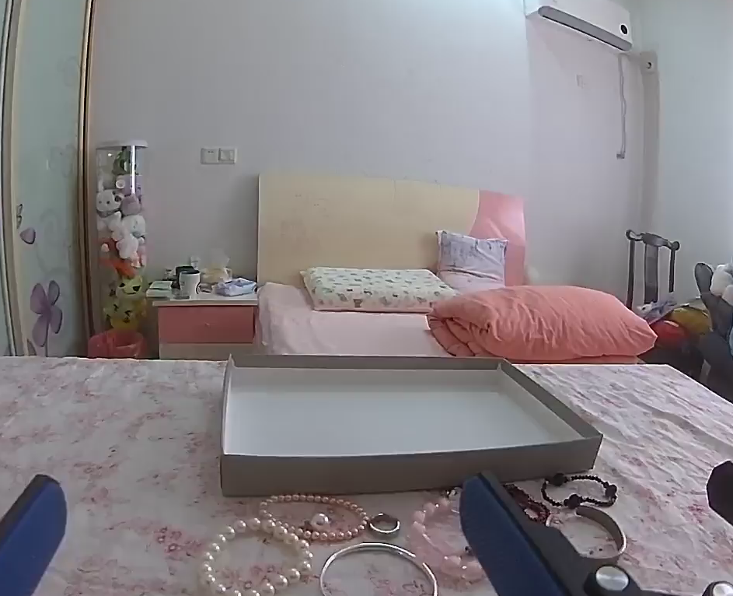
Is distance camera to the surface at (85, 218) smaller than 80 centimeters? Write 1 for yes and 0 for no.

0

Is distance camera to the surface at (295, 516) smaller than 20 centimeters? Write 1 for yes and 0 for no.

0

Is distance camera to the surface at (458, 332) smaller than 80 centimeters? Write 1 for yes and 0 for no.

0

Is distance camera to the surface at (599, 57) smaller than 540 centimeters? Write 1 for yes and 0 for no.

1

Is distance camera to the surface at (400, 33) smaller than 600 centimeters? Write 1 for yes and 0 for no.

1

